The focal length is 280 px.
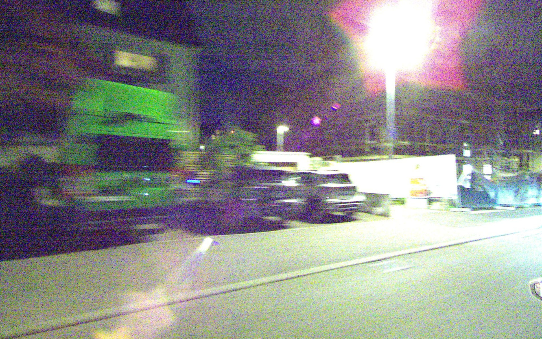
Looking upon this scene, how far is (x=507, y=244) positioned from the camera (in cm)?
648

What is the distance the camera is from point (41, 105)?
528cm

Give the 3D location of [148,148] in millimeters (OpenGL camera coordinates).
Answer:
(-2584, 452, -5742)

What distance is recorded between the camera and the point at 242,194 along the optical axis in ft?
23.9

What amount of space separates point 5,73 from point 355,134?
19575mm

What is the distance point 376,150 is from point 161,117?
16259 millimetres

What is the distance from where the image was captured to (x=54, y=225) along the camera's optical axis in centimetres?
713

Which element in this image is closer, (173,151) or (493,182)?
(173,151)

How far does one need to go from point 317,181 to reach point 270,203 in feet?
7.89

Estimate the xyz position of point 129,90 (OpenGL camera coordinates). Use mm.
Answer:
(-2921, 1584, -5656)

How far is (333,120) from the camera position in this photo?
22652mm

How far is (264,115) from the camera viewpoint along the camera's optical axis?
135ft

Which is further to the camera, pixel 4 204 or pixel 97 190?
pixel 4 204

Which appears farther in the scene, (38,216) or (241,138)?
(241,138)

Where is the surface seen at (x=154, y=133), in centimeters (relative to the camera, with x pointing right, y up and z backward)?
(-247, 77, -580)

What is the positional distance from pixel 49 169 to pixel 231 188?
7.82m

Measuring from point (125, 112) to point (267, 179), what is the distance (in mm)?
3625

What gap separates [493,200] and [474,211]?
3511 mm

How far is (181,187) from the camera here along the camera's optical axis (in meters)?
6.16

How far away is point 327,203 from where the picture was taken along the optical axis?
8.46 m

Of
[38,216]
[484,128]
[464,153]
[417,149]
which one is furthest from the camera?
[464,153]

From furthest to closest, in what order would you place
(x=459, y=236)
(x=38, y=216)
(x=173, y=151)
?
(x=38, y=216) → (x=459, y=236) → (x=173, y=151)

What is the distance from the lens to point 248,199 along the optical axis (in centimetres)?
702
